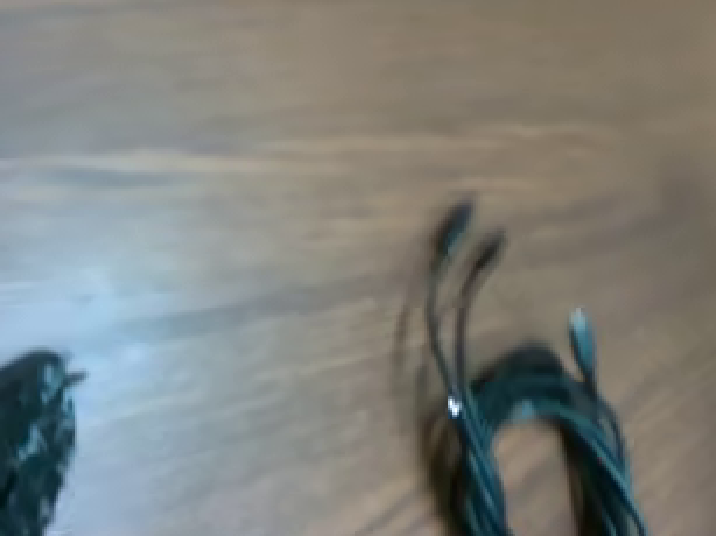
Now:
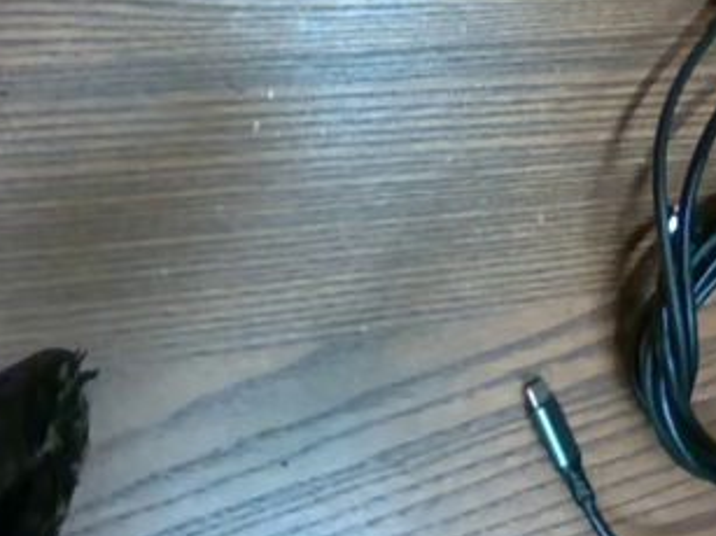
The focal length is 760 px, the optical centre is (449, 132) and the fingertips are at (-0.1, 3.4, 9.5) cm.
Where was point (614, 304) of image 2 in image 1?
[430, 478]
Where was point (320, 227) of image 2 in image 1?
[192, 459]
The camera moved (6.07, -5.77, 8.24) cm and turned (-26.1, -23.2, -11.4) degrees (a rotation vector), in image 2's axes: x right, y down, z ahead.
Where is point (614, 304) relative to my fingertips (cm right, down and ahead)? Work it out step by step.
In image 1: (430, 478)
Lens distortion: small
Corrected for the turn = (430, 478) rotated by (26.1, 23.2, 11.4) degrees = (708, 138)
Parallax in y = 138 − 304 = -166 px
Pixels from centre = 138 − 132 = 6 px
Depth = (focal length × move down − pixels from centre × move ahead) / parallax = (760 × (-5.77) − 6 × 8.24) / (-166) = (-4385.2 − 49.44) / (-166) = -4434.64 / (-166) = 26.7 cm
Right of the camera = (x − centre x) × depth / focal length = (614 − 449) × 26.7 / 760 = 5.8 cm
Down from the camera = (y − centre y) × depth / focal length = (304 − 132) × 26.7 / 760 = 6.0 cm
Offset = (right, down, depth) − fingertips = (5.8, 6.0, 26.7) − (-0.1, 3.4, 9.5) = (5.9, 2.6, 17.2) cm
If I closed now, would that point be between the fingertips? no
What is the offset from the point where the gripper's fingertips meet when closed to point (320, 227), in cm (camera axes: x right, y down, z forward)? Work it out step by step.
In image 1: (192, 459)
Lens distortion: small
Corrected for the turn = (192, 459) rotated by (26.1, 23.2, 11.4) degrees = (499, 65)
Parallax in x = 499 − 320 = 179 px
Pixels from centre = 499 − 449 = 50 px
Depth = (focal length × move right − pixels from centre × move ahead) / parallax = (760 × 6.07 − 50 × 8.24) / 179 = (4613.2 − 412) / 179 = 4201.2 / 179 = 23.5 cm
Right of the camera = (x − centre x) × depth / focal length = (320 − 449) × 23.5 / 760 = -4.0 cm
Down from the camera = (y − centre y) × depth / focal length = (227 − 132) × 23.5 / 760 = 2.9 cm
Offset = (right, down, depth) − fingertips = (-4.0, 2.9, 23.5) − (-0.1, 3.4, 9.5) = (-3.9, -0.5, 14.0) cm
If I closed now, would that point be between the fingertips? no
